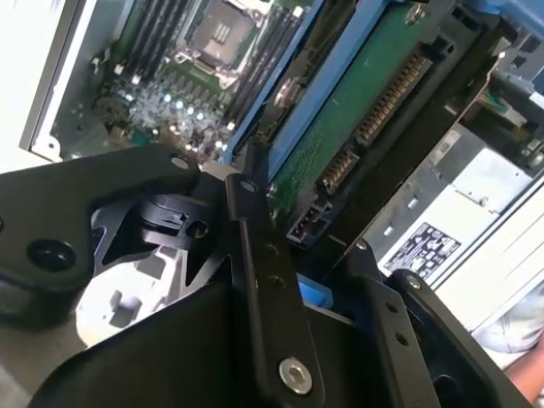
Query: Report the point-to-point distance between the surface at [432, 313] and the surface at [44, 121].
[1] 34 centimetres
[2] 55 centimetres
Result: [1]
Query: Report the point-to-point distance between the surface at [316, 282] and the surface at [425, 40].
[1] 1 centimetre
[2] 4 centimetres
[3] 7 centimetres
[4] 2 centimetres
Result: [3]
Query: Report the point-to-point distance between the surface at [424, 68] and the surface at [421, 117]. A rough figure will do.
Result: 1 centimetre
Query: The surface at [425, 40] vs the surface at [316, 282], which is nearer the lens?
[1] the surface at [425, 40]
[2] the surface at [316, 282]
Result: [1]
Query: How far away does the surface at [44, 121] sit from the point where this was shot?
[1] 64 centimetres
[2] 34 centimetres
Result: [2]
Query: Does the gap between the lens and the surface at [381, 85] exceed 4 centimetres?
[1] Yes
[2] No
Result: [1]
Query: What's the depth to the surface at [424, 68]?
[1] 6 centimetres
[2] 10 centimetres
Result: [2]
